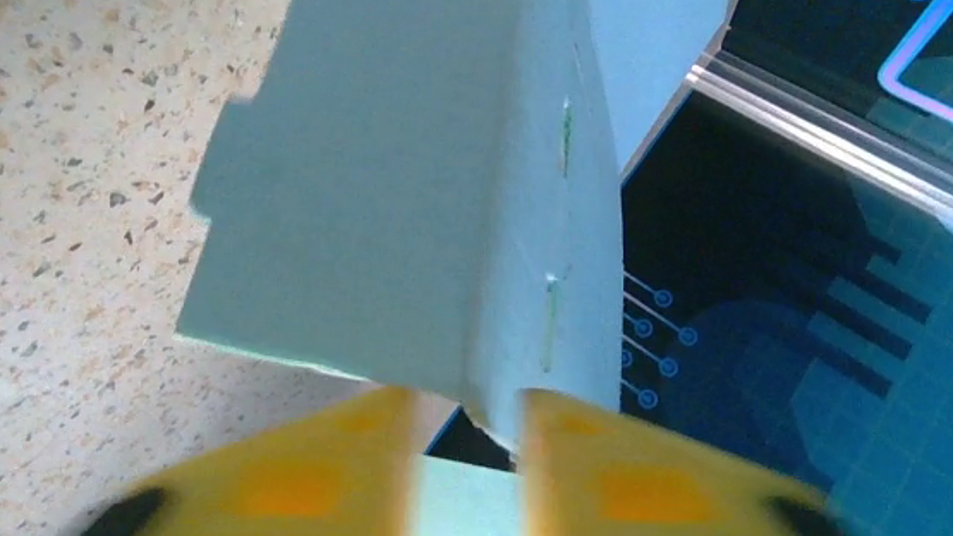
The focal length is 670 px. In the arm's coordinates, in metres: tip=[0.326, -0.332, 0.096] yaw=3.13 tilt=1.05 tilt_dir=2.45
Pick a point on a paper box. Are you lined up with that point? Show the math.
Paper box: at (426, 148)
Where the gripper would land if lowered vertically: (351, 335)
Gap right in the image ≈ 0.031 m
Gap up in the image ≈ 0.004 m
Image right, in the arm's axes = (cos(yaw), sin(yaw)) = (cos(3.13), sin(3.13)) = (-1.000, 0.012)
Image up, in the arm's axes = (-sin(yaw), cos(yaw)) = (-0.012, -1.000)
Move = gap right × image right + gap up × image up = 0.031 × (-1.000, 0.012) + 0.004 × (-0.012, -1.000) = (-0.031, -0.004) m
Target = tip + move = (0.326, -0.332) + (-0.031, -0.004) = (0.295, -0.336) m
Length of the move = √((-0.031)² + (-0.004)²) = 0.031 m
Lined up (within 0.02 m)? 0.031 ≥ 0.02, so no
